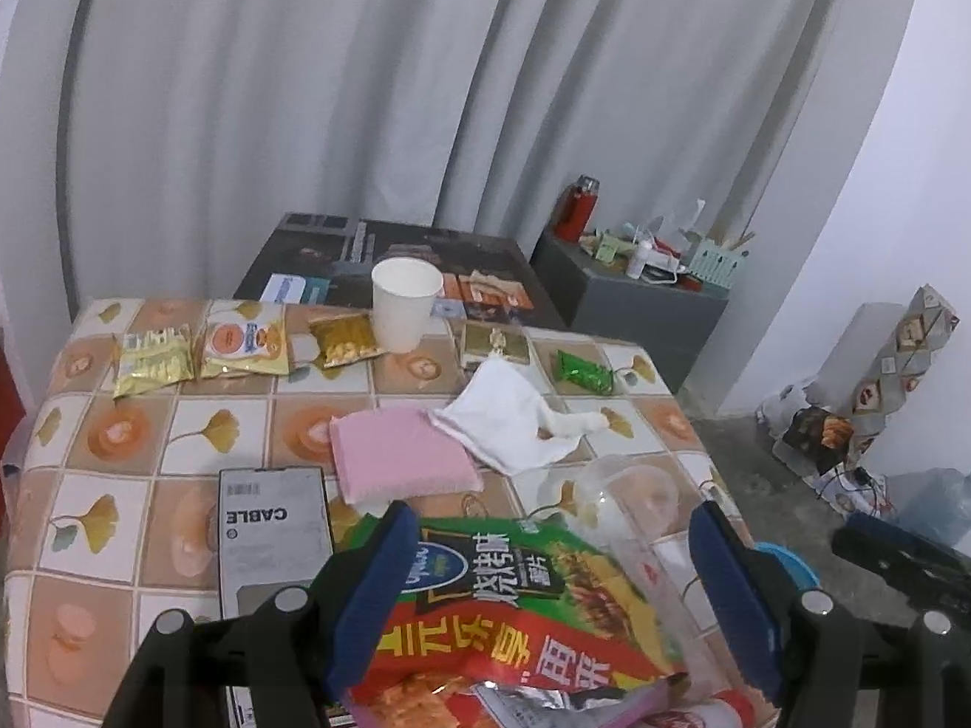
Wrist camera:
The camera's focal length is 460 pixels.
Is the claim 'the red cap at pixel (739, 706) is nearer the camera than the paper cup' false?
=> No.
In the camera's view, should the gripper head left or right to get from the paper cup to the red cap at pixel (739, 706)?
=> Right.
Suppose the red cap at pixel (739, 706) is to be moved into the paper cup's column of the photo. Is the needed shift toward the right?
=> No.
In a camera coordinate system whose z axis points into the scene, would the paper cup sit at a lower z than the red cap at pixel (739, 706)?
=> No.
